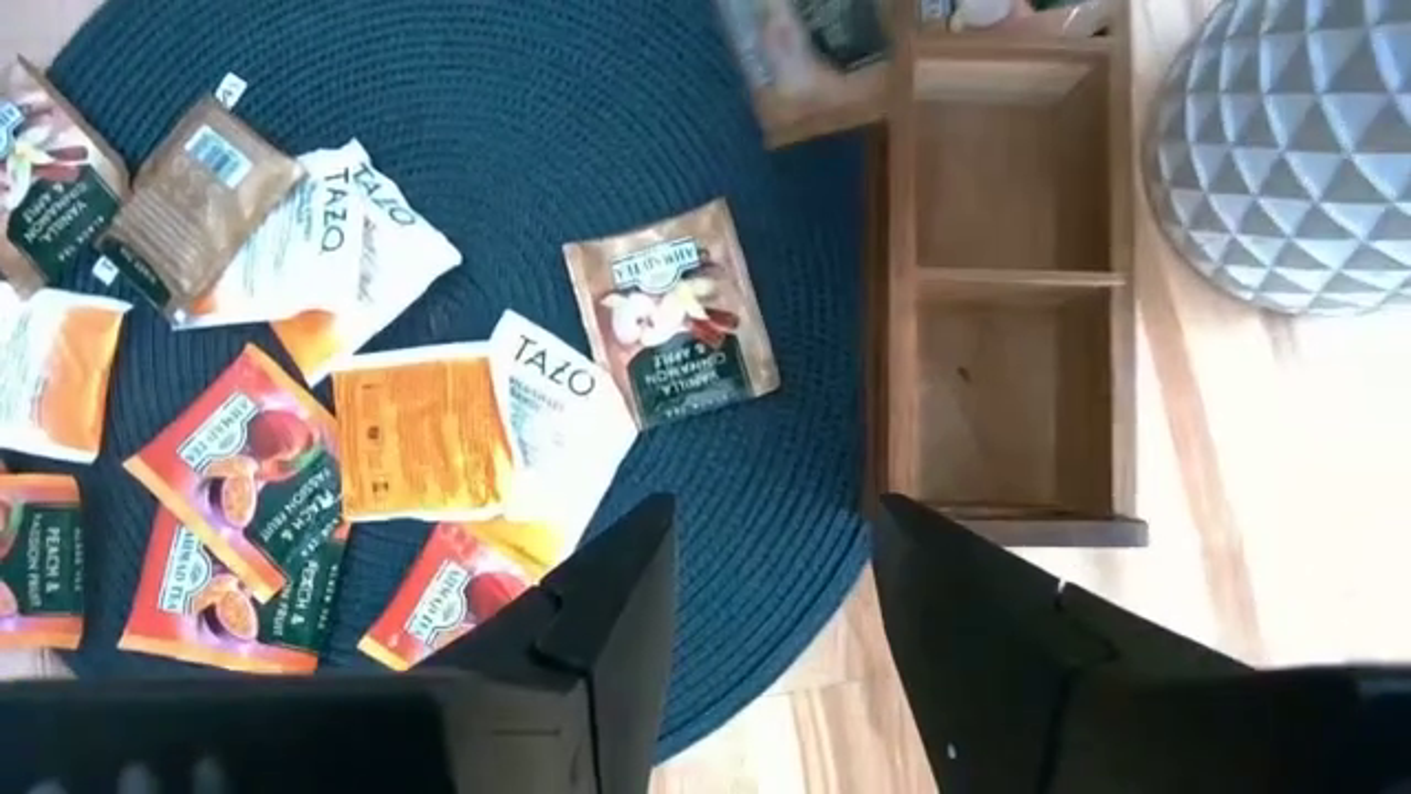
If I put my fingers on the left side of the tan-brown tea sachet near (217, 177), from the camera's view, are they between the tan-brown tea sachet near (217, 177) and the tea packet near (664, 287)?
no
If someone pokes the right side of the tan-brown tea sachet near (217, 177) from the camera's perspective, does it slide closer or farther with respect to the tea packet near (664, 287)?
farther
